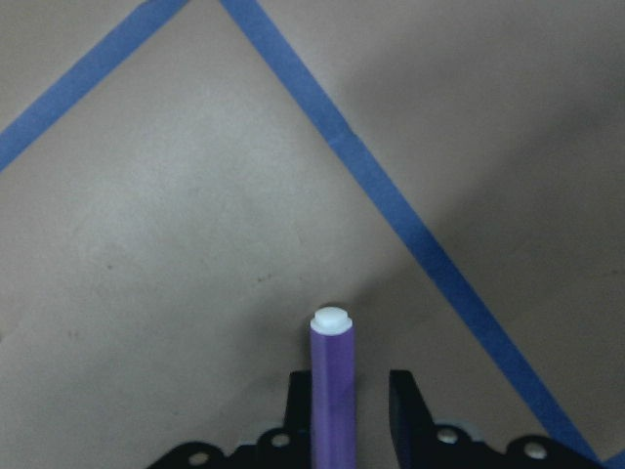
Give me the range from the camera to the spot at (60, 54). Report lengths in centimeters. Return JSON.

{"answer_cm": 15.9}

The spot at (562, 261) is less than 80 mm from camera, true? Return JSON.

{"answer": false}

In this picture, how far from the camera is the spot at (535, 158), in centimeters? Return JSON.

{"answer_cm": 16.0}

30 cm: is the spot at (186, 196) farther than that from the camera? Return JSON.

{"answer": false}

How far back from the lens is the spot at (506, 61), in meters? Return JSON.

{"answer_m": 0.154}

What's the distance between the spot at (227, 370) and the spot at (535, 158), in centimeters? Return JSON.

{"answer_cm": 14.1}

